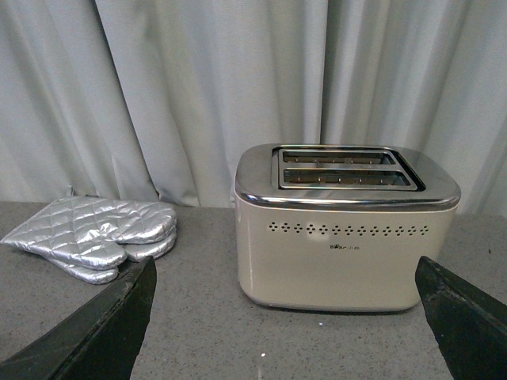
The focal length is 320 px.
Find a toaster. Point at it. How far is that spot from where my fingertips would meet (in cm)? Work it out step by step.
Where the fingertips would meet: pixel (278, 264), depth ≈ 10.0 cm
Toaster: pixel (341, 230), depth ≈ 33.4 cm
Ahead = object depth - fingertip depth = 33.4 - 10.0 = 23.4 cm
Right of the fingertips ≈ 8.5 cm
Down from the fingertips ≈ 1.7 cm
Total distance = √(ahead² + right² + down²) = √(23.4² + 8.5² + 1.7²) = 25.0 cm
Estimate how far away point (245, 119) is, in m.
0.528
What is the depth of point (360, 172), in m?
0.382
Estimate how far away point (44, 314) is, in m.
0.420
